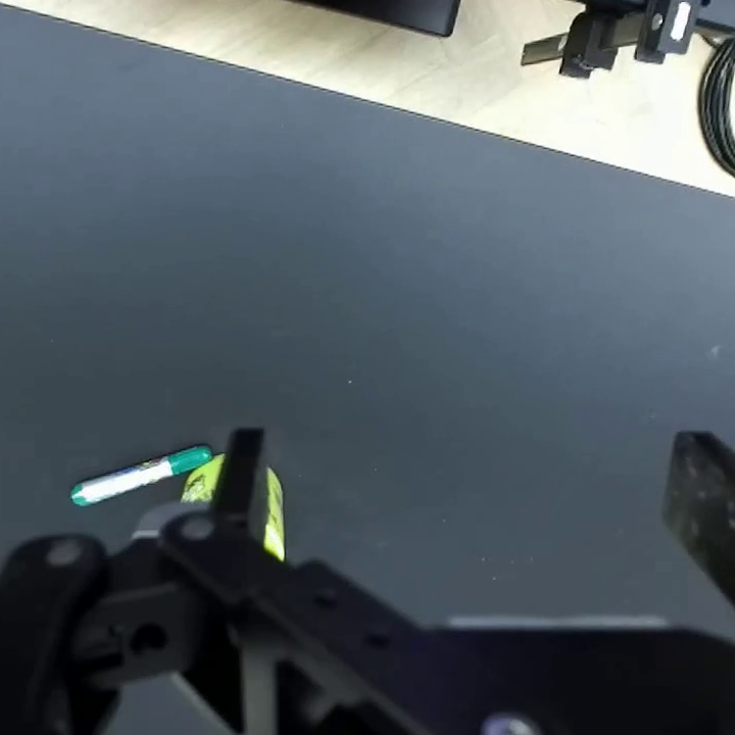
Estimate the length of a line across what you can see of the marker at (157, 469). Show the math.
True size ≈ 11.9 cm
Edges: (72, 498), (210, 452)
Size in the image = √((210 − 72)² + (498 − 452)²) = 145 px
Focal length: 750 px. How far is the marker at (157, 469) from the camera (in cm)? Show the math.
Distance = focal length × true size ÷ size in the image = 750 × 11.9 ÷ 145 = 61.6 cm
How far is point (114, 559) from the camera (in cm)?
11.6
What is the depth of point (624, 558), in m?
0.70
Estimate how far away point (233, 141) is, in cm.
54.9
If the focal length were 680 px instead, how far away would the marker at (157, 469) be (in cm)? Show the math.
Distance = focal length × true size ÷ size in the image = 680 × 11.9 ÷ 145 = 55.8 cm
